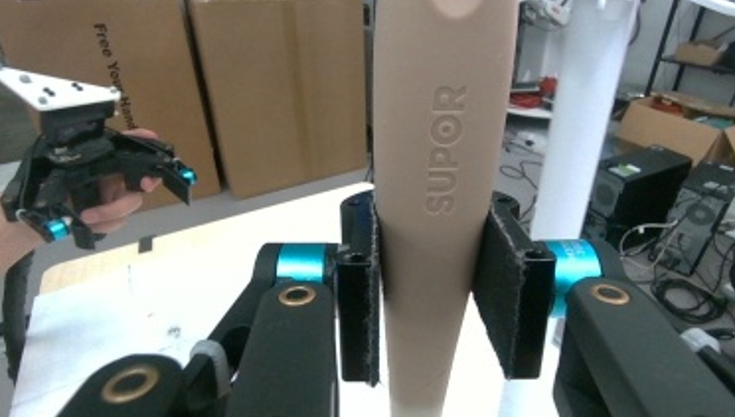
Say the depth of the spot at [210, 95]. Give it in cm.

191.2 cm from the camera.

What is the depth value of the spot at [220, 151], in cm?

Its depth is about 217.0 cm.

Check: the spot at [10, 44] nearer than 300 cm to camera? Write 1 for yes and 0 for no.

1

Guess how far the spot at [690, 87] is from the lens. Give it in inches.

About 109.4 in.

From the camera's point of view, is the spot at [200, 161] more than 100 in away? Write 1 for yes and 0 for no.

0

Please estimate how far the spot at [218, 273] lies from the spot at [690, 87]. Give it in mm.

Looks like 3313 mm.

